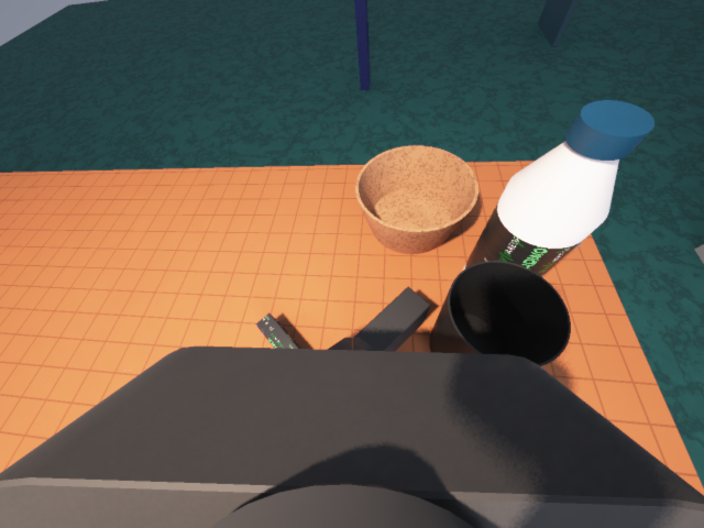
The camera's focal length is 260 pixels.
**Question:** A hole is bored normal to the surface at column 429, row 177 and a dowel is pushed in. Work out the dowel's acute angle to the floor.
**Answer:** 13 degrees.

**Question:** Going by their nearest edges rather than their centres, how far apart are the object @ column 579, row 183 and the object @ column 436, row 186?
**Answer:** 2.1 cm.

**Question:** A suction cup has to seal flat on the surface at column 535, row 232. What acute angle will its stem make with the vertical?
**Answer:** 90 degrees.

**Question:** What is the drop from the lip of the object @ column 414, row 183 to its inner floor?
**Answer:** 5.2 cm.

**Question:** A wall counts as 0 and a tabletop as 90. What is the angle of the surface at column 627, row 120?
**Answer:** 90 degrees.

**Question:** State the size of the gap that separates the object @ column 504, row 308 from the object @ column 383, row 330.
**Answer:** 0.8 cm.

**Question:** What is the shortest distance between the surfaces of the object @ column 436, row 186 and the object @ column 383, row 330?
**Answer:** 5.0 cm.

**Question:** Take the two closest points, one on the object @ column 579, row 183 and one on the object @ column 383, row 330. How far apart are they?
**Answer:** 5.7 cm.

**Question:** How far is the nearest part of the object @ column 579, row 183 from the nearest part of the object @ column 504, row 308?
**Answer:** 1.5 cm.

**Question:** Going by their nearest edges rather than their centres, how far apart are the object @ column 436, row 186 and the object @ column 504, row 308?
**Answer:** 6.0 cm.

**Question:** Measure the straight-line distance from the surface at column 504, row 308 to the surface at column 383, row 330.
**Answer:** 10.1 cm.

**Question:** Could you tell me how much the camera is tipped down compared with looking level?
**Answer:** 59 degrees.

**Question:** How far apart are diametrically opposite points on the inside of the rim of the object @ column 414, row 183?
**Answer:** 11.7 cm.

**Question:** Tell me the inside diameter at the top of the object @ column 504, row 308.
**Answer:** 6.6 cm.

